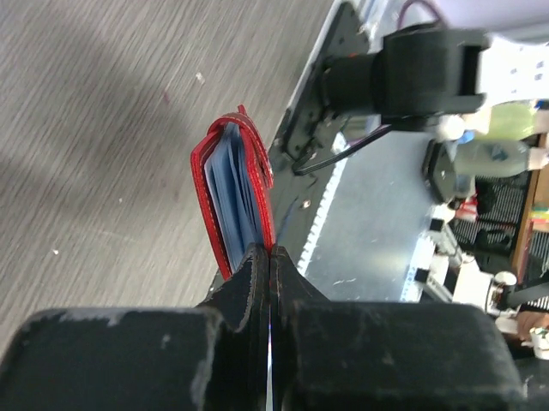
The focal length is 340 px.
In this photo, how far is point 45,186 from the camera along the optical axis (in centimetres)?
19.3

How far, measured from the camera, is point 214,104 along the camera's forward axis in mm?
273

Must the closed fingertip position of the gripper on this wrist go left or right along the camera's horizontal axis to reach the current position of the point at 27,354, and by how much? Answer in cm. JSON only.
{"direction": "left", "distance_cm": 1.9}

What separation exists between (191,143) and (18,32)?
11.9 centimetres

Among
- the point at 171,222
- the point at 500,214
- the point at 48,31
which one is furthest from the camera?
the point at 500,214

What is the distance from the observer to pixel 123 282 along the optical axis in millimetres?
237

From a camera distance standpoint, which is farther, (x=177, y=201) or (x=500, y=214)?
(x=500, y=214)

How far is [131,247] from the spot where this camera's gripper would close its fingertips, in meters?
0.133

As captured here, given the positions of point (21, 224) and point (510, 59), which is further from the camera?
point (510, 59)

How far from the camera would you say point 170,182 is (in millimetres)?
254

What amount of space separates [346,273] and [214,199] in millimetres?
381

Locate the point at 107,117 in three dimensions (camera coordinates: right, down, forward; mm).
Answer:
(-107, -57, 213)

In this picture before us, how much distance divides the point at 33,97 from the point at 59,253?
0.092 meters

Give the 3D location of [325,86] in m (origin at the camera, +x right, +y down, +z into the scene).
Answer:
(0.052, -0.126, 0.349)

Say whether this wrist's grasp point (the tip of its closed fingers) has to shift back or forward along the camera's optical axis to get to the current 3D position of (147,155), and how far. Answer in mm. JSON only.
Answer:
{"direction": "forward", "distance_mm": 87}

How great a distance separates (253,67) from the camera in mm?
298

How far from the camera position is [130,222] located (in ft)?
0.770

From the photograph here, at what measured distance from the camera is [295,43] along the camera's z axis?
33.4 centimetres

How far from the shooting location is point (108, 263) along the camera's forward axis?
0.227m

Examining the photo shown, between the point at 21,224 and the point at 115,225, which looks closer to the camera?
the point at 21,224

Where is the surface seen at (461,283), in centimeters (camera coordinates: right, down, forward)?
(50.9, 20.9, 91.1)

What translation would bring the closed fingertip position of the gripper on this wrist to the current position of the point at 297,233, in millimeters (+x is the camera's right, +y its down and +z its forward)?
(28, 11, 228)

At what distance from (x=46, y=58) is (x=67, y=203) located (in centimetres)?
8.2

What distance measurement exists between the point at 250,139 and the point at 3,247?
0.152 meters

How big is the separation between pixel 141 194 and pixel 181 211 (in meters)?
0.036

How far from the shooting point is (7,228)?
182 mm

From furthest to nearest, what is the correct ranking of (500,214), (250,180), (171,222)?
(500,214) → (171,222) → (250,180)
